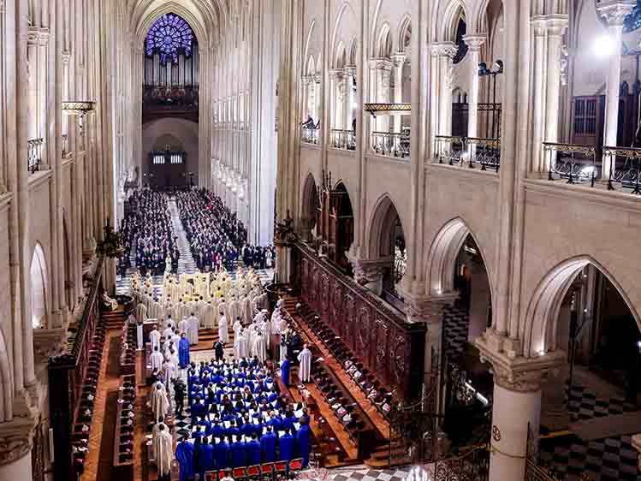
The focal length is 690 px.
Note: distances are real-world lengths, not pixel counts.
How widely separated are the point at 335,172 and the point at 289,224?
5105mm

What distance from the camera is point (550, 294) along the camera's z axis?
36.3ft

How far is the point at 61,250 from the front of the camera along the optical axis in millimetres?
12758

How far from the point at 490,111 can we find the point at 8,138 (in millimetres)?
15480

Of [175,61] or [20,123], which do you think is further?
[175,61]

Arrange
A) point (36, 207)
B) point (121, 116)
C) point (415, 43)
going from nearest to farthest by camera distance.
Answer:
point (36, 207)
point (415, 43)
point (121, 116)

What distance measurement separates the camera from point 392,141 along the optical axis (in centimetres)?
1804

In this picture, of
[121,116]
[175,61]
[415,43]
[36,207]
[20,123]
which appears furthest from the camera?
[175,61]

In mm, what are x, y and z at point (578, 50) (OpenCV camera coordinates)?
(6194, -4580, 16629)

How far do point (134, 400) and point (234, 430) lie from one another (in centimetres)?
388

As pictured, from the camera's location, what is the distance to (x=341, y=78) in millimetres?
21339

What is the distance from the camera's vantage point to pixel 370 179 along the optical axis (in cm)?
1853

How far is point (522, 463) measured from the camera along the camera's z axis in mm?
11428

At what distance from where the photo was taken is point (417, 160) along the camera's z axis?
50.0 feet

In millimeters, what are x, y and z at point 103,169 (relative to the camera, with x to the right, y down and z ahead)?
(-7430, -2452, 23514)

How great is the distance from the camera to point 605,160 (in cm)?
995

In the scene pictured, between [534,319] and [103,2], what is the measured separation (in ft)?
66.4

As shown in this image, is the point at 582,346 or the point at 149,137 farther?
the point at 149,137

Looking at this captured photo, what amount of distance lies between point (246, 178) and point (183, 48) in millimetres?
31564

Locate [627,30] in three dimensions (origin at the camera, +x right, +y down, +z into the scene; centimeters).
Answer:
(666, -456, 1501)

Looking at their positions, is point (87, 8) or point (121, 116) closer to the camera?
point (87, 8)

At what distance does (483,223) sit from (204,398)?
25.3 ft

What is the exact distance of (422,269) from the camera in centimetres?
1537
